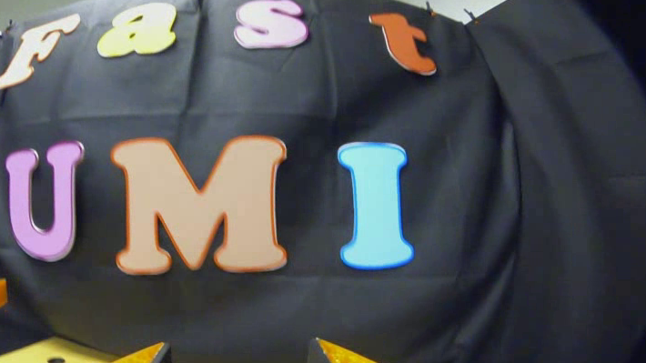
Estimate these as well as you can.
1. Could you estimate how far the surface at [189, 250] is from the camera? A rough figure will do. Answer in a sentence.
The surface at [189, 250] sits about 53 cm away.
2. Find the distance between the surface at [435, 343] and the camera. A rough figure will do. Answer in a sentence.
It's roughly 61 cm from the lens.
3. Camera-to-surface at [149, 275] range? A rough figure will do. Tell me briefly.
53 cm or so.
4. What is the direct line distance between the surface at [357, 253] and the surface at [419, 132]? A rough figure will do. Tell me briefly.
Just about 37 cm.
5. How far is the surface at [189, 250] away from the surface at [291, 167]? A rough figure will do. Tell me briefly.
29 cm or so.
6. What's the camera's distance to the surface at [291, 167]? A rough figure will do. Tell me briefly.
61 cm.
7. Please report the distance between the lens and the surface at [357, 253]. A rough figure will do. Answer in a sentence.
It's 61 cm away.
8. Report the depth value at the surface at [419, 132]. A rough figure will do. Tell me briefly.
70 cm from the camera.
